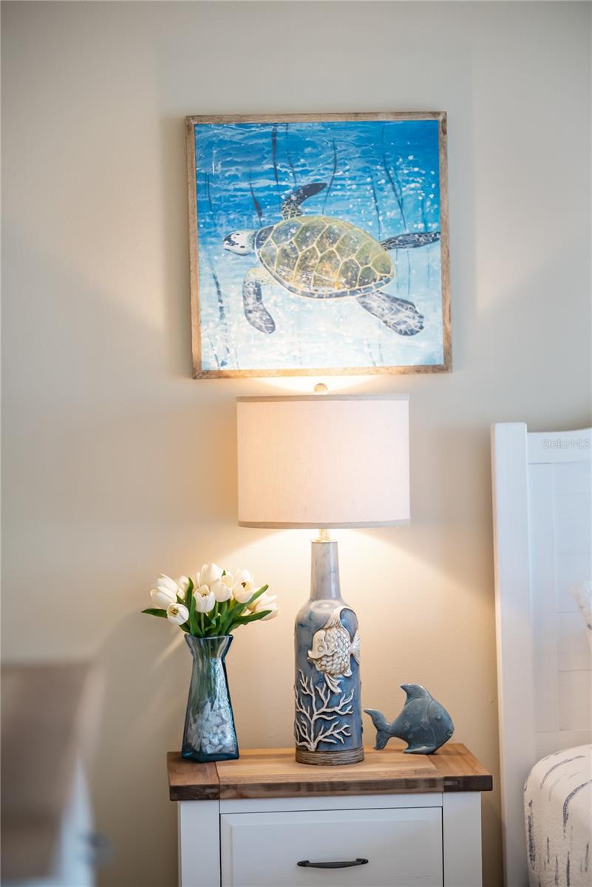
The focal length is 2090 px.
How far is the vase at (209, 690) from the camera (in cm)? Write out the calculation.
Edge pixels: (210, 637), (209, 762)
Physical span ≈ 28.6 cm
Apparent span = √((210 − 209)² + (762 − 637)²) = 125 px
Depth = focal length × physical span / apparent span = 2090 × 28.6 / 125 = 478.2 cm
